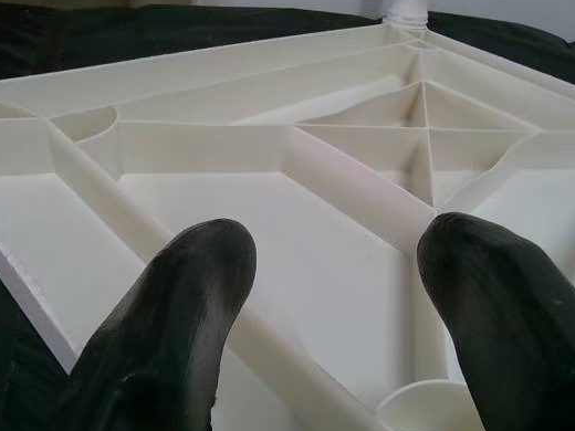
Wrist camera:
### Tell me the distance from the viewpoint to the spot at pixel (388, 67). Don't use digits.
three hundred seventy-two millimetres

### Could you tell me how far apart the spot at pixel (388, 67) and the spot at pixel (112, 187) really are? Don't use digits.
two hundred seventy-one millimetres

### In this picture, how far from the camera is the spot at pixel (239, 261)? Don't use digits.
ninety-three millimetres

